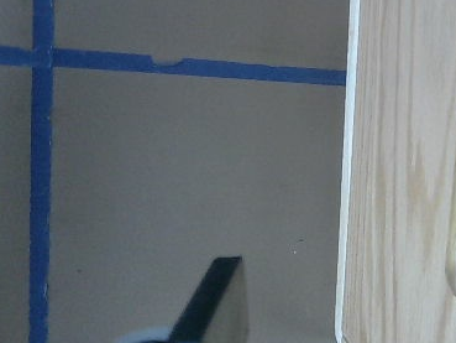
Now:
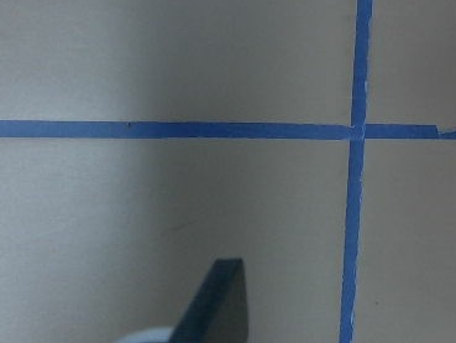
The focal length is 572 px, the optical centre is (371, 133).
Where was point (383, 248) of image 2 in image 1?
[84, 202]
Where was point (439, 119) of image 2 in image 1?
[154, 49]
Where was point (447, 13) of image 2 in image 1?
out of view
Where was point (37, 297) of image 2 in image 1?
out of view
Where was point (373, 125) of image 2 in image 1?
[65, 51]
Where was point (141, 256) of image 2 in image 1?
out of view
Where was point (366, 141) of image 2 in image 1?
[55, 70]
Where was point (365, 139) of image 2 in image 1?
[53, 67]
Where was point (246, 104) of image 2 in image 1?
out of view
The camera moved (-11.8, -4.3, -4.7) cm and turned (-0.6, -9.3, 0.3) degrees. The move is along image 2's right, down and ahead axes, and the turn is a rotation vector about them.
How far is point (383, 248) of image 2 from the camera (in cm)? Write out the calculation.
Match in image 1: (84, 202)
Lens distortion: small
Corrected for the turn = (84, 202) rotated by (0.6, 9.3, -0.3) degrees = (193, 193)
Shift in x = 193 - 383 = -190 px
Pixels from centre = 193 - 371 = -178 px
Depth = (focal length * move right - pixels from centre * move ahead) / shift = (572 * (-11.8) - (-178) * (-4.7)) / (-190) = (-6749.6 - 836.6) / (-190) = -7586.2 / (-190) = 39.9 cm
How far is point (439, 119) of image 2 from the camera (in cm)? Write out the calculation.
Match in image 1: (154, 49)
Lens distortion: small
Corrected for the turn = (154, 49) rotated by (0.6, 9.3, -0.3) degrees = (254, 48)
Shift in x = 254 - 439 = -185 px
Pixels from centre = 254 - 371 = -117 px
Depth = (focal length * move right - pixels from centre * move ahead) / shift = (572 * (-11.8) - (-117) * (-4.7)) / (-185) = (-6749.6 - 549.9) / (-185) = -7299.5 / (-185) = 39.5 cm
